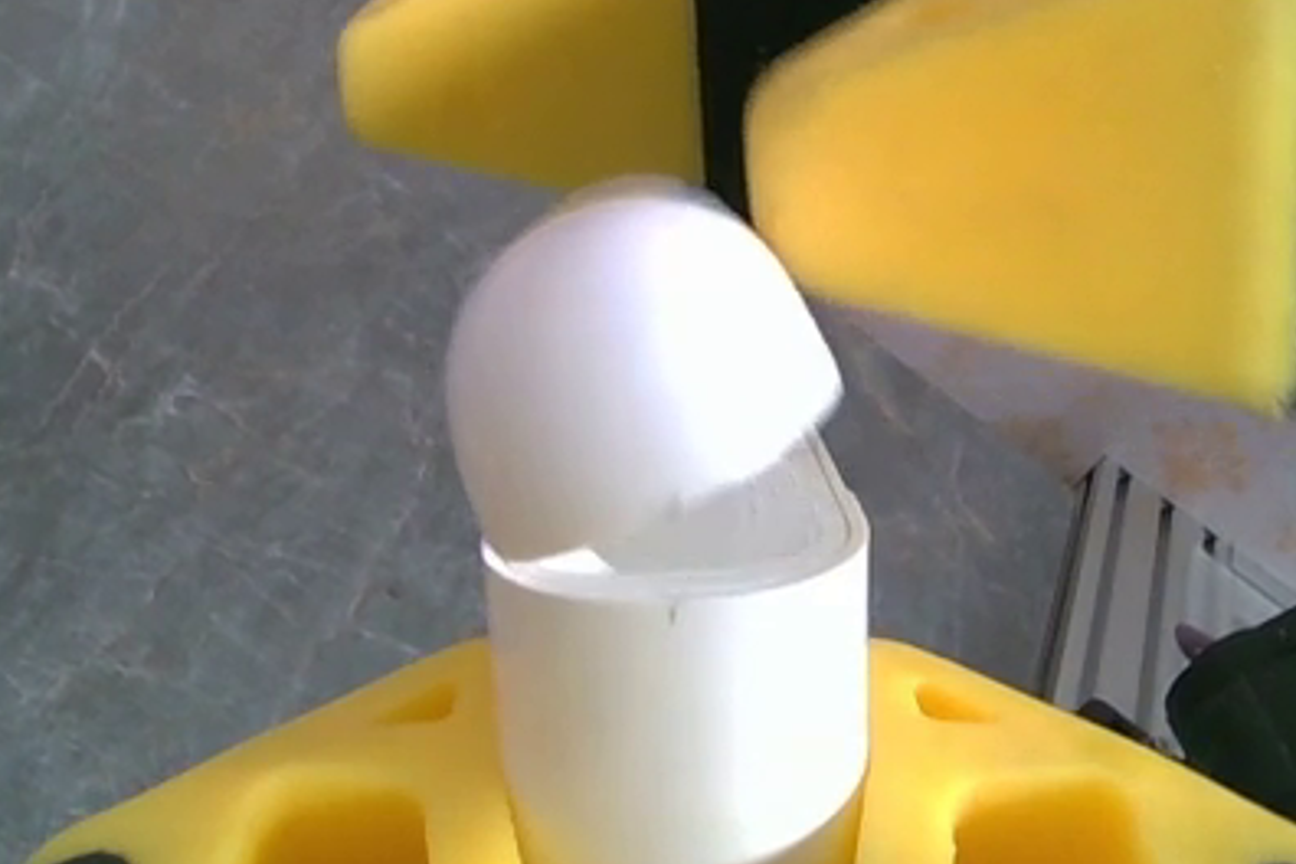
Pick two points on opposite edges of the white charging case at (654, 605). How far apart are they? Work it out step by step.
True size ≈ 2.0 cm
Opposite edges: (489, 632), (867, 571)
Size in pixels = √((867 − 489)² + (632 − 571)²) = 383 px
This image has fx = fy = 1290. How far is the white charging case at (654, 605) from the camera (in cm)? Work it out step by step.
Depth = focal length × true size ÷ size in pixels = 1290 × 2.0 ÷ 383 = 6.7 cm
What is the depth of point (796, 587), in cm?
6.2
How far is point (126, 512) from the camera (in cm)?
40.5
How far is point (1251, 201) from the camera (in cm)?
8.3
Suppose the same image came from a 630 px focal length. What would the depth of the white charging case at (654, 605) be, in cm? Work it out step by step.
Depth = focal length × true size ÷ size in pixels = 630 × 2.0 ÷ 383 = 3.3 cm
